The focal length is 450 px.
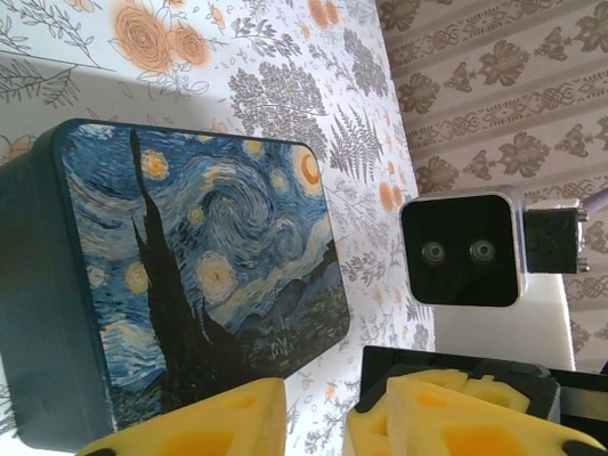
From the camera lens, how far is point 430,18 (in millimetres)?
702

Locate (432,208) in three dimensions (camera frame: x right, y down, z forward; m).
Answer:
(0.047, -0.007, 0.160)

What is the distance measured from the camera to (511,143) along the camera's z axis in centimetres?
65.5

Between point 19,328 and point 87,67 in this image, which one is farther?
point 87,67

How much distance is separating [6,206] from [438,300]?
16.9cm

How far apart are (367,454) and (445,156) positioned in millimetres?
666

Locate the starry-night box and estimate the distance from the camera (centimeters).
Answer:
(189,302), 18.7 centimeters

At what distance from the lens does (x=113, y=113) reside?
26.3cm

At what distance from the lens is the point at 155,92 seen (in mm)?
293

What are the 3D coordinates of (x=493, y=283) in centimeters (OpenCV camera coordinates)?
(6.7, 2.0, 15.2)

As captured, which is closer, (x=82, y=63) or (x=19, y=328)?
(x=19, y=328)

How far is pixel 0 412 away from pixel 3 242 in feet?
0.238

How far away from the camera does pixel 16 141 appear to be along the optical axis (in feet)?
0.711

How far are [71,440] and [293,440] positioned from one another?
20.2 centimetres

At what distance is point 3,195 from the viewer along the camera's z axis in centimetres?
17.6

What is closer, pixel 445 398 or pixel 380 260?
pixel 445 398

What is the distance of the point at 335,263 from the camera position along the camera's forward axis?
11.46 inches

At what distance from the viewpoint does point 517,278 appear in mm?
147
